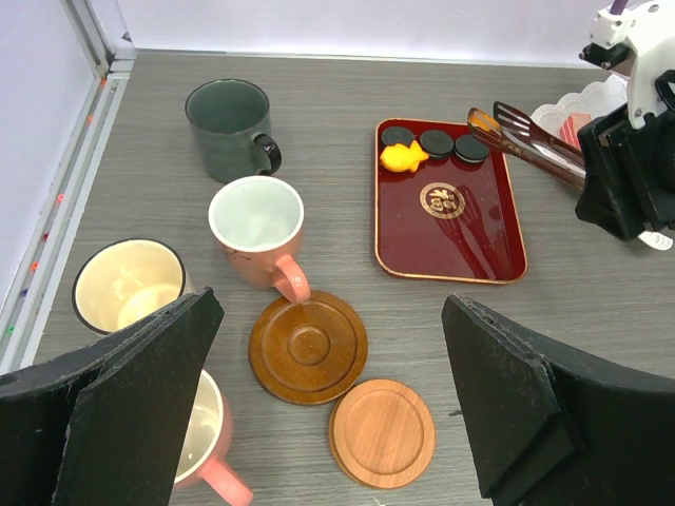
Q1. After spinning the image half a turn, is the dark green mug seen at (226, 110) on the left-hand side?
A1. No.

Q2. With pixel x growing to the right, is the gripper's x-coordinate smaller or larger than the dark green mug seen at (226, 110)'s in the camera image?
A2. Larger.

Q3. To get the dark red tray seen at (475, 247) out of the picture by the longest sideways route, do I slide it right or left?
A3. Left.

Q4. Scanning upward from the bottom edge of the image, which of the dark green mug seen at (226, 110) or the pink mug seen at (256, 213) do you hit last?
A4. The dark green mug.

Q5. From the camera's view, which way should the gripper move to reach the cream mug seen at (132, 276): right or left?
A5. Left.

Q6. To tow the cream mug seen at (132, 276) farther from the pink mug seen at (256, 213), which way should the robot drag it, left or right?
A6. Left.

